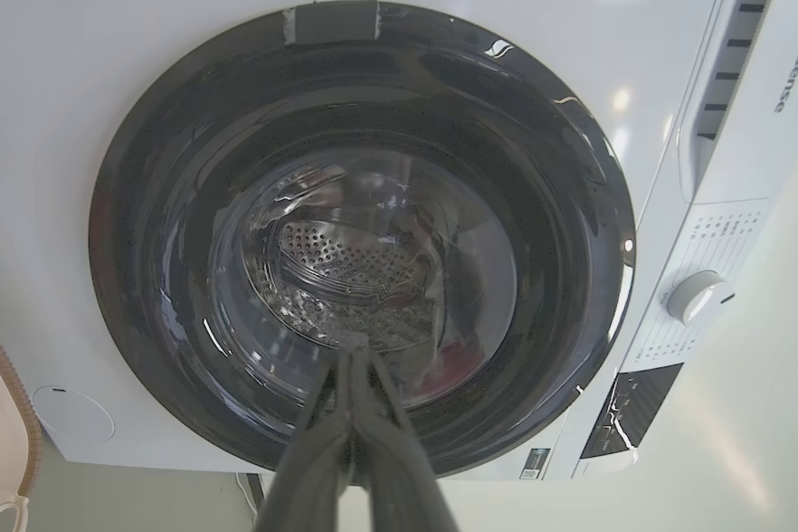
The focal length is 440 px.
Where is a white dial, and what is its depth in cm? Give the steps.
Location: (698, 300)
Edge pixels: (678, 319), (720, 277)
Size in pixels = sqrt((720 - 678)^2 + (319 - 277)^2) = 59 px
True size ≈ 5.3 cm
Depth = focal length * true size / size in pixels = 440 * 5.3 / 59 = 39.5 cm
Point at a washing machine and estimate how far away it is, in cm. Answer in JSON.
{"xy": [235, 178], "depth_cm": 36.4}
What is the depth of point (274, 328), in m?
0.479
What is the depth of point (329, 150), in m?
0.357
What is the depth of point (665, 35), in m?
0.290
